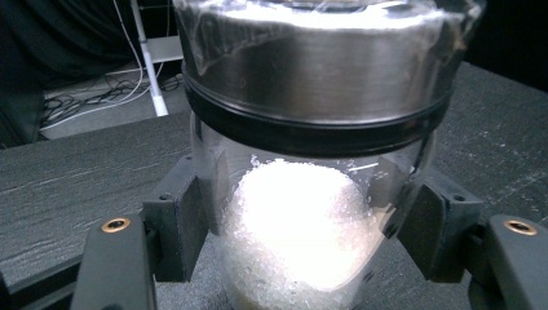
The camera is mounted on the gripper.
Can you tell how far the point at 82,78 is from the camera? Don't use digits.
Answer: Six feet.
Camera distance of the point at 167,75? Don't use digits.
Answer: Seven feet.
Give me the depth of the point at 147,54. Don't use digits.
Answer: Six feet.
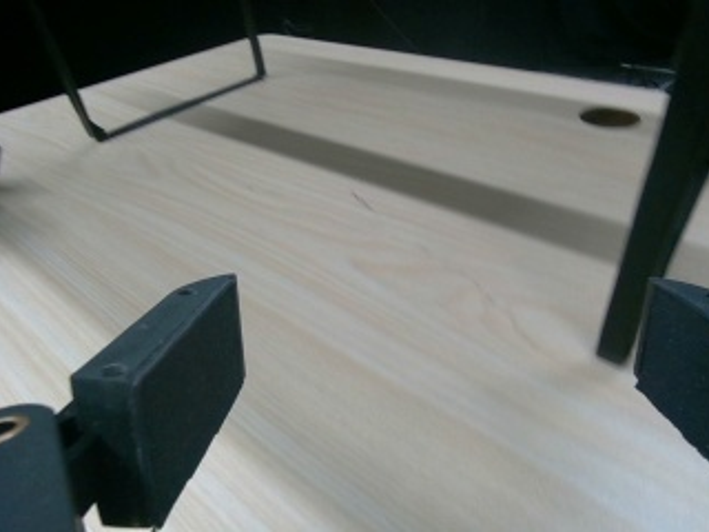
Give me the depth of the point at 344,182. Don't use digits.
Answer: One foot.
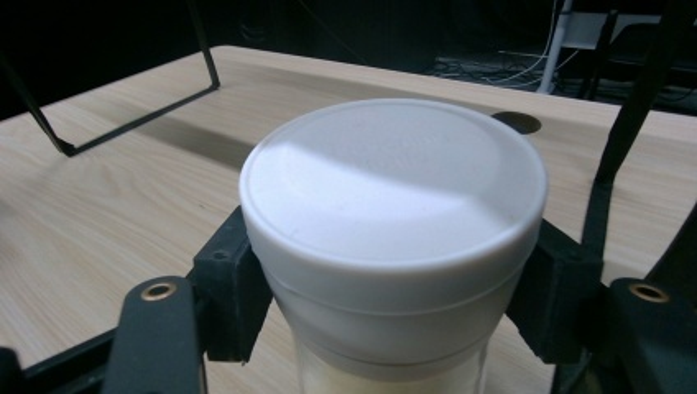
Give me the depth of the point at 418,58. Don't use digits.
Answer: Seven feet.
